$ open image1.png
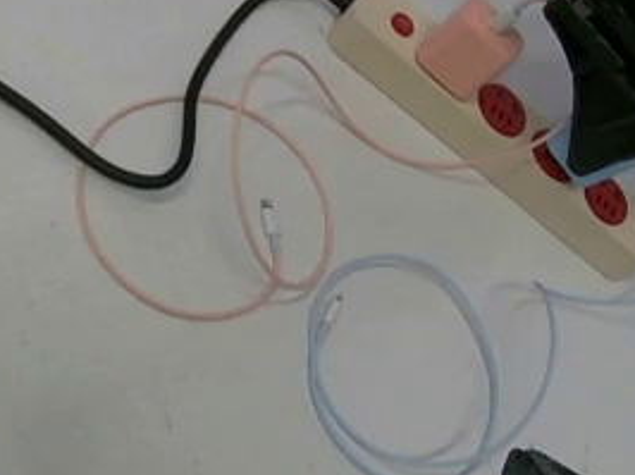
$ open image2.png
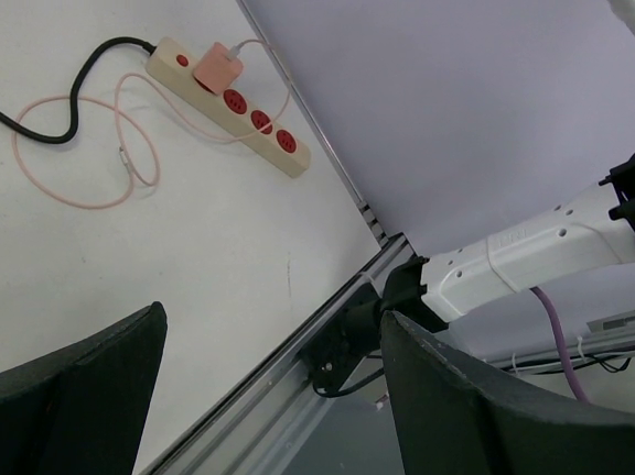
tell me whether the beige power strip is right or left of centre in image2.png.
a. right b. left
b
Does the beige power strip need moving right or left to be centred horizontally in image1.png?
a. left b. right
a
